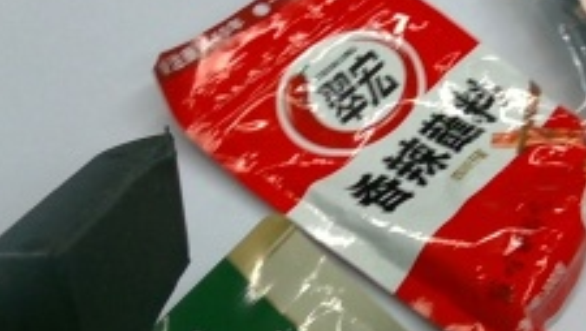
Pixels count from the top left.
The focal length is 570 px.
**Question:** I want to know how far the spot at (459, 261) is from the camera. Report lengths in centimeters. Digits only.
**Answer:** 21.7

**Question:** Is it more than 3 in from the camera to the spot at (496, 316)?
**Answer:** yes

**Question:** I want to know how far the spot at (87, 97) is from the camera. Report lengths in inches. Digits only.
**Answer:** 11.9

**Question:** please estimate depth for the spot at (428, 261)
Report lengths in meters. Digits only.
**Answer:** 0.222

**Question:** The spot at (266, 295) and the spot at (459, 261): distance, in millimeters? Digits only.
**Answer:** 76

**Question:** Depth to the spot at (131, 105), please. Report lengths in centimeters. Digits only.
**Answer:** 29.9

